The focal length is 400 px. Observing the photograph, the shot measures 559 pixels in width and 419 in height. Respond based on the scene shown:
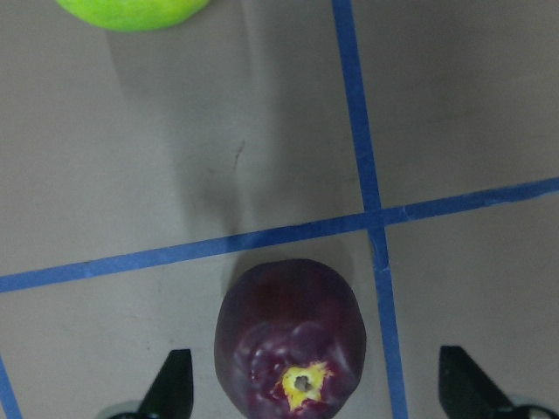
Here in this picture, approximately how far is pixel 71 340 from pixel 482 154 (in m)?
0.264

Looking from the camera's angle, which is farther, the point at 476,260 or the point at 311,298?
the point at 476,260

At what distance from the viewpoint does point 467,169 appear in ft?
0.751

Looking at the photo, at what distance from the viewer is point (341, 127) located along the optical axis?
22.2 centimetres

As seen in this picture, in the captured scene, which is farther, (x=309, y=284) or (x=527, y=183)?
(x=527, y=183)

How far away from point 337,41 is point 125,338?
20.9cm

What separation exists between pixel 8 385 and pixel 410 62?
0.994 feet

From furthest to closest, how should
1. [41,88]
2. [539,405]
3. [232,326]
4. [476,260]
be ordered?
[539,405]
[476,260]
[41,88]
[232,326]

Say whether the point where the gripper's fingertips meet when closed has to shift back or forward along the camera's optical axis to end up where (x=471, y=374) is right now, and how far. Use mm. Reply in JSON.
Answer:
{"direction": "back", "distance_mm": 38}

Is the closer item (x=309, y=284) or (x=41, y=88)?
(x=309, y=284)

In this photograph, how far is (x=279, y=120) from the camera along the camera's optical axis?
0.725ft

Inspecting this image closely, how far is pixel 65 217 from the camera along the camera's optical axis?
8.98 inches

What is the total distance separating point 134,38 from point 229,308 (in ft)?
0.482

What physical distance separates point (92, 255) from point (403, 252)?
0.592 feet

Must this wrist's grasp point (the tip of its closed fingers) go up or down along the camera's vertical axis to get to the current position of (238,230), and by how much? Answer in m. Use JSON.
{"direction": "up", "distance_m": 0.047}

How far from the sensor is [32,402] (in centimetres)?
25.0

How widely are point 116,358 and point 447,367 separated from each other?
0.638ft

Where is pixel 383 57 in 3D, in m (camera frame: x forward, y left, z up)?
(0.216, -0.054, 0.082)

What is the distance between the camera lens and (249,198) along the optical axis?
22.9cm

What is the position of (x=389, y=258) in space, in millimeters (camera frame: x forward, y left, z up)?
(239, -64, -28)

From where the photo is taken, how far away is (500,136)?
226mm

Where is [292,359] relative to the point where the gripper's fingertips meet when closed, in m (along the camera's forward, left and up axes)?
(0.008, 0.008, -0.004)

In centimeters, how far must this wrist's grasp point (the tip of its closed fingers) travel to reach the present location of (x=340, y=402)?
3.2

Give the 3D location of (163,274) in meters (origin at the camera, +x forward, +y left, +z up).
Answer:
(0.237, 0.069, -0.037)

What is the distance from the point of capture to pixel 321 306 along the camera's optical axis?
0.181 m

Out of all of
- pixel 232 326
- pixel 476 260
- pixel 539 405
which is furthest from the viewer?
pixel 539 405

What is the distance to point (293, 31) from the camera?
8.36 inches
